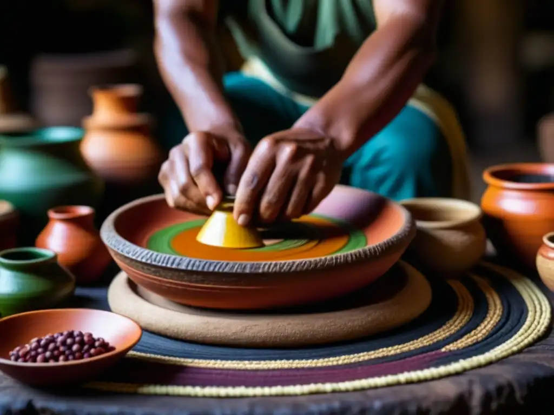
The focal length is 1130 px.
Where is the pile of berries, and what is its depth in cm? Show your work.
Position in the image: (60, 347)
Endpoints: (9, 353), (114, 347)
Span in the image = sqrt((114 - 9)^2 + (353 - 347)^2) = 105 px
True span ≈ 10.9 cm
Distance = focal length * true span / span in the image = 1130 * 10.9 / 105 = 117.3 cm
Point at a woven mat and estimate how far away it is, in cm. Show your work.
Position in the image: (353, 366)
Endpoints: (87, 386), (549, 313)
Span in the image = sqrt((549 - 87)^2 + (386 - 313)^2) = 468 px
True span ≈ 50.7 cm
Distance = focal length * true span / span in the image = 1130 * 50.7 / 468 = 122.4 cm
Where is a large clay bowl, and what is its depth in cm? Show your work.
Position in the image: (251, 272)
Endpoints: (116, 261), (406, 246)
Span in the image = sqrt((406 - 116)^2 + (261 - 246)^2) = 290 px
True span ≈ 32.4 cm
Distance = focal length * true span / span in the image = 1130 * 32.4 / 290 = 126.2 cm
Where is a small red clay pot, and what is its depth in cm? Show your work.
Position in the image: (119, 137)
Endpoints: (107, 86), (132, 183)
Span in the image = sqrt((132 - 107)^2 + (183 - 86)^2) = 100 px
True span ≈ 16.1 cm
Distance = focal length * true span / span in the image = 1130 * 16.1 / 100 = 181.9 cm
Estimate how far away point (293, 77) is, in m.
1.890
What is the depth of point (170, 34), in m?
1.718
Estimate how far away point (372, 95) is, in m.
1.474
